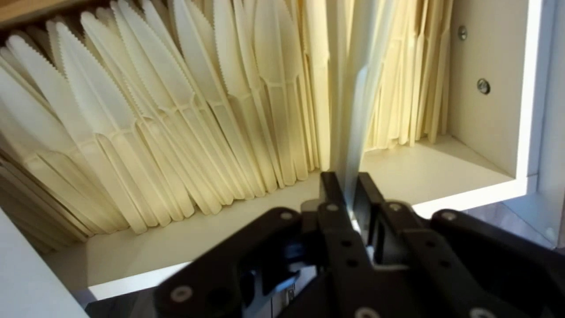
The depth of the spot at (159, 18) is 18.1 cm.
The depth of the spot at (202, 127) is 21.3 cm.
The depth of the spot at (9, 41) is 17.5 cm.
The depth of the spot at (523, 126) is 17.9 cm.
